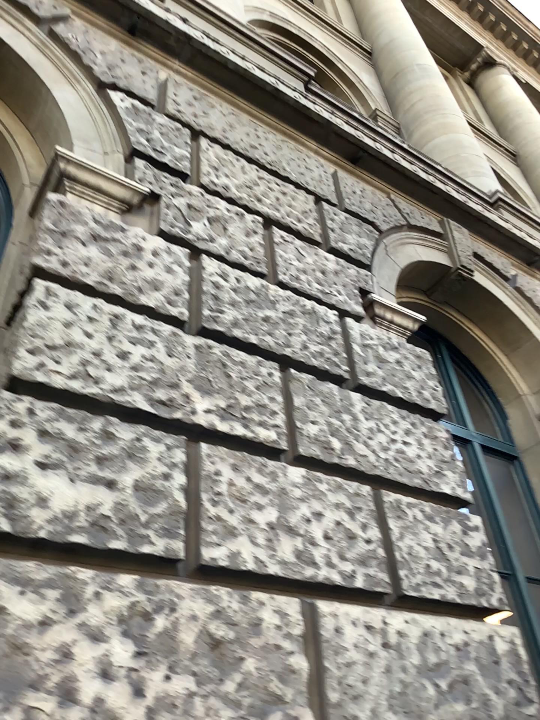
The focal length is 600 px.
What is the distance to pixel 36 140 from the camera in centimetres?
311

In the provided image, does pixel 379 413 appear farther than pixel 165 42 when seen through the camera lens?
No

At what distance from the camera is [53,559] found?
167 centimetres

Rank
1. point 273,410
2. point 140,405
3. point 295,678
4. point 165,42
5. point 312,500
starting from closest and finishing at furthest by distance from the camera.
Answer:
point 295,678
point 140,405
point 312,500
point 273,410
point 165,42

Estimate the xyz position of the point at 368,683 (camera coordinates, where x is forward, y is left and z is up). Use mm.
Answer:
(2012, -336, -1112)

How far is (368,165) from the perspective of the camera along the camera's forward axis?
4754 mm

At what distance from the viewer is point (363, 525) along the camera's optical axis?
242 cm

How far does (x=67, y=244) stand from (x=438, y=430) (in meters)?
2.06

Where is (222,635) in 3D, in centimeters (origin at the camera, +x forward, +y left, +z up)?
(181, 14, -85)

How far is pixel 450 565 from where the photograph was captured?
258 centimetres

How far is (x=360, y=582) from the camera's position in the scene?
7.39ft

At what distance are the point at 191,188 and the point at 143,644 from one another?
7.29 feet

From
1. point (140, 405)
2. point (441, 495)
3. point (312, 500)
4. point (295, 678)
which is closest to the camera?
point (295, 678)

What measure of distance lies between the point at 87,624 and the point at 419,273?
148 inches

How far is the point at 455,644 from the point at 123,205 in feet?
7.65

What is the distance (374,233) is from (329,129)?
1028mm

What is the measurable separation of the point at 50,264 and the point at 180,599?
1303 millimetres

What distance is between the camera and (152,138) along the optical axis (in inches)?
125

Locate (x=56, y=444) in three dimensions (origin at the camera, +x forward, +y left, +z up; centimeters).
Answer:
(184, 65, -28)

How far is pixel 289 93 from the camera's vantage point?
4.32 m

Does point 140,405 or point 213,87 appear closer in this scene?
point 140,405

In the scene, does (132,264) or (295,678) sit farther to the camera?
(132,264)

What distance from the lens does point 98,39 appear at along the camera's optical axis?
342cm
